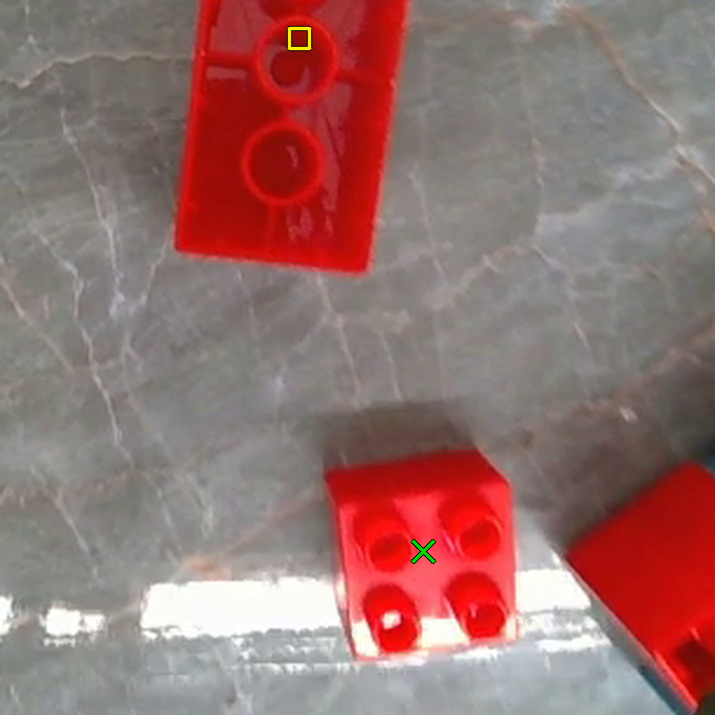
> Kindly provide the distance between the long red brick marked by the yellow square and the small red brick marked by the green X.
9 cm.
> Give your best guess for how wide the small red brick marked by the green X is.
3 cm.
